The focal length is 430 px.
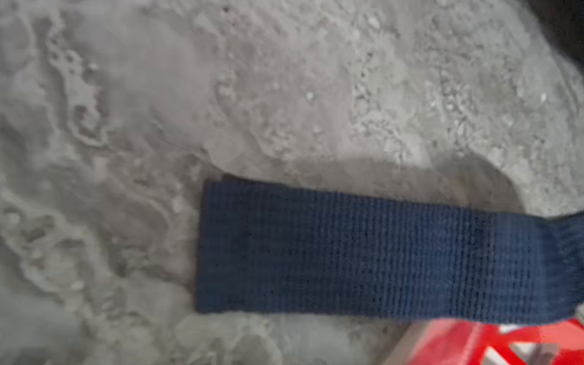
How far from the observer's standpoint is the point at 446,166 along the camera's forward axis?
101mm

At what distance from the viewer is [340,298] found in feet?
0.30

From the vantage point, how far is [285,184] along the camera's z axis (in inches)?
3.55

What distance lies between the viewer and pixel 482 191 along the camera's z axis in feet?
0.35

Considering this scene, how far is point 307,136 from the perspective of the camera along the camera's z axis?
9.1 centimetres

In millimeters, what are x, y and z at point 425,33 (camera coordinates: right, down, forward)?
(31, -32, 96)

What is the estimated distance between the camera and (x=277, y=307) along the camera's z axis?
0.293 feet

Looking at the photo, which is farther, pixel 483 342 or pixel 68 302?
pixel 483 342

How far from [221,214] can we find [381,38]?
1.92 inches

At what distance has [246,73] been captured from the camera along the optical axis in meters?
0.09

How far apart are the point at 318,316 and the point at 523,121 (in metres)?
0.07

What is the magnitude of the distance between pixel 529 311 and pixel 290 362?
0.06m

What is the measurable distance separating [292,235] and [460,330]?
0.162 feet

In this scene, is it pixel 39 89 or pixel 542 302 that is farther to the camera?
pixel 542 302

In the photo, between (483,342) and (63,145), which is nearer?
(63,145)

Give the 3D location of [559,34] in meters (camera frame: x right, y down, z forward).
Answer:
(0.073, -0.038, 0.108)

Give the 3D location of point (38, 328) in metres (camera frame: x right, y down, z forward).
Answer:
(-0.042, 0.024, 0.081)

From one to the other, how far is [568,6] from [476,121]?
42 millimetres

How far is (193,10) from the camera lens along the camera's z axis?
83 millimetres

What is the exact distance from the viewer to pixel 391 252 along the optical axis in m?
0.09
